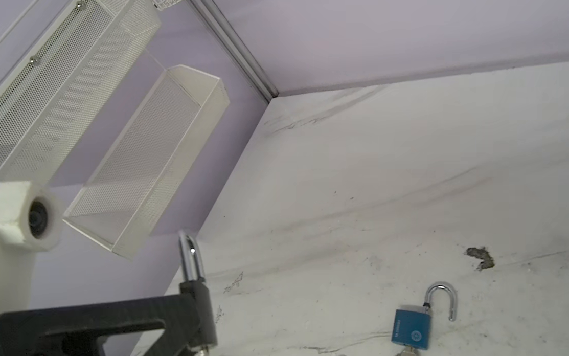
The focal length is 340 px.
Query: Is pixel (191,307) nearer to the camera than the open blue padlock near (412,328), or the other way round?
Result: pixel (191,307)
Query: Where along the depth axis is pixel (244,163), counting from the camera? [inches]
Result: roughly 30.3 inches
Query: Could you tell me how far apart pixel (32,134) and the open blue padlock near (412,328) really are? [inches]
Result: roughly 19.6 inches
Query: If I'm looking through this camera, how far away is pixel (187,297)? [inches]
Result: roughly 5.9 inches
Query: Depth ordering question: pixel (389,305) in front of pixel (563,312) relative to the camera?
Result: nope
Query: Give the depth of pixel (417,218) relative to the camera. [inches]
Result: roughly 18.0 inches
Query: What depth does the camera see pixel (32,134) at? [inches]
Result: roughly 16.6 inches
